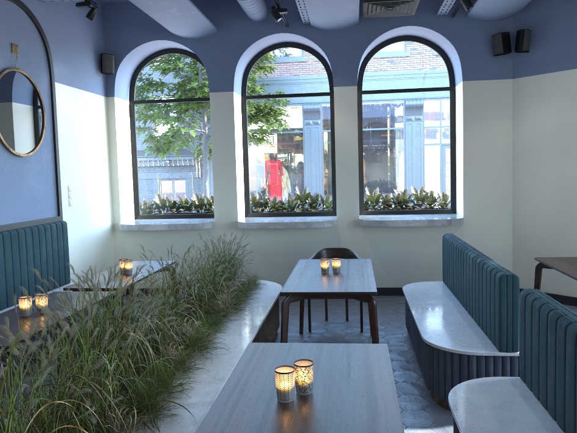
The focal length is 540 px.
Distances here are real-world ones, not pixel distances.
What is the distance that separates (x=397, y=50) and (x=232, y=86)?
2256 millimetres

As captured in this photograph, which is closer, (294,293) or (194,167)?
(294,293)

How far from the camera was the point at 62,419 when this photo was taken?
207 centimetres

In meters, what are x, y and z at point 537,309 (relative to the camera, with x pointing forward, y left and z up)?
(2.67, -1.23, -0.46)

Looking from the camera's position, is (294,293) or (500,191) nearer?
(294,293)

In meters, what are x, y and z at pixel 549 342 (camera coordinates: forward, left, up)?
(2.51, -1.22, -0.58)

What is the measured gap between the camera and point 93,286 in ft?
8.62

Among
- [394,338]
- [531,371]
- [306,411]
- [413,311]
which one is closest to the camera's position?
[306,411]

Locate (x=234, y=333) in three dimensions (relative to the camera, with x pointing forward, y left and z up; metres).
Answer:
(3.90, 0.39, -0.84)

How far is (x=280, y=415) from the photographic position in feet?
6.39

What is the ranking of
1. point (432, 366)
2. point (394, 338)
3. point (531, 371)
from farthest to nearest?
point (394, 338) → point (432, 366) → point (531, 371)

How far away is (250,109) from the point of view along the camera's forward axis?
7.47 meters

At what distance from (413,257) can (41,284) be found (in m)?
4.33

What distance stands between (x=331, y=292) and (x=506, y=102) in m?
4.08

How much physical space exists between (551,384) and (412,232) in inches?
173

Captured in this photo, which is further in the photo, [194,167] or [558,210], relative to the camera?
[194,167]

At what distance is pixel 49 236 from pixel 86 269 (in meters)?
1.01

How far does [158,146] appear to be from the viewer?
7.66m

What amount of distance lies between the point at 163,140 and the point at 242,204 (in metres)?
1.47

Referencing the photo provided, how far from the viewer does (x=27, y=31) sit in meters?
5.45

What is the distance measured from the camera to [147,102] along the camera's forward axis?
7612 mm

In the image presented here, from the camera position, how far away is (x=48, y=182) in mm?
5798

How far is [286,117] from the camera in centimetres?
742
